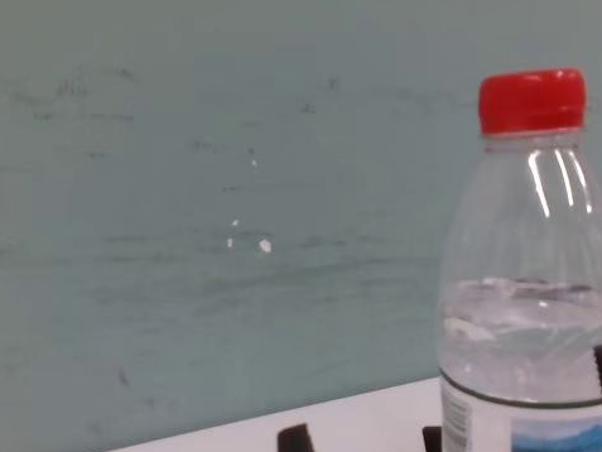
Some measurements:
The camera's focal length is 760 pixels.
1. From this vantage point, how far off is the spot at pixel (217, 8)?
~0.488 m.
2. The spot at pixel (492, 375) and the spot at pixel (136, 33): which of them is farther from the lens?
The spot at pixel (136, 33).
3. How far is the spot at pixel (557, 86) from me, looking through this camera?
~0.239 m.
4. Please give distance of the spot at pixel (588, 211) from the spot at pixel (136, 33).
~0.313 m.
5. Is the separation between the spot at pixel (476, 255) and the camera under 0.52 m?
Yes.
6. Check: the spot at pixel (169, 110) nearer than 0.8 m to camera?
Yes.
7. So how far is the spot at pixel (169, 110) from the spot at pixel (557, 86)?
~0.294 m.
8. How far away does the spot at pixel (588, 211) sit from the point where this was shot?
~0.247 m.
